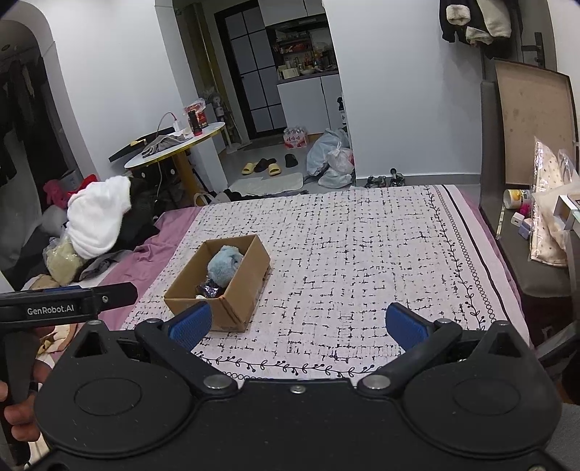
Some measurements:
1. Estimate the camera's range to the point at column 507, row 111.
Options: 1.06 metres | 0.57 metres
0.57 metres
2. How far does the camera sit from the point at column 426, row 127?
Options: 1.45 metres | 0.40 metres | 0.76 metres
1.45 metres
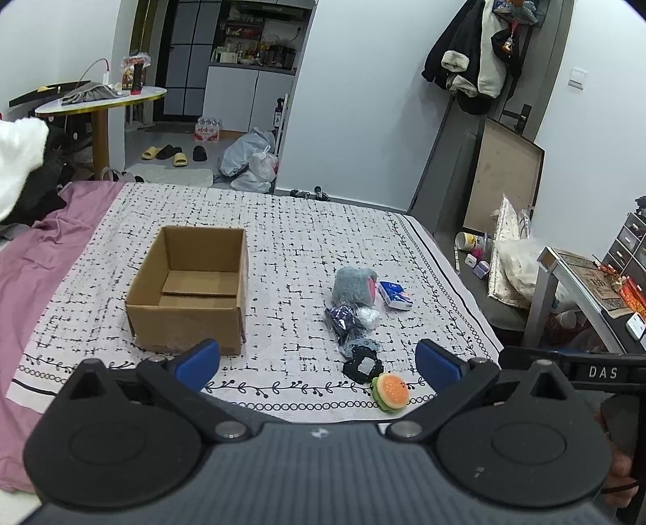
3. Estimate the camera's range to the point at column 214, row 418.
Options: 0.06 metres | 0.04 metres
0.06 metres
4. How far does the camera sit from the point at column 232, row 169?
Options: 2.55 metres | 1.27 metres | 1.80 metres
1.80 metres
